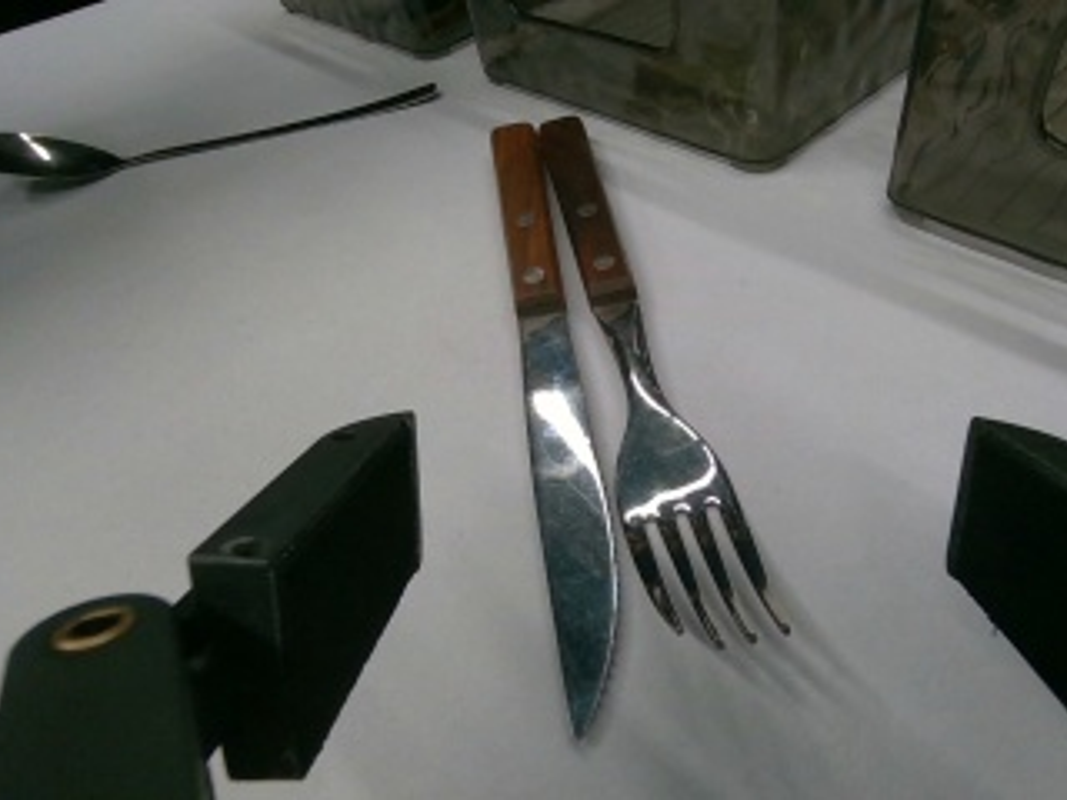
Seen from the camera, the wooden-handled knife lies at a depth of 16 centimeters.
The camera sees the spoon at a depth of 29 centimeters.
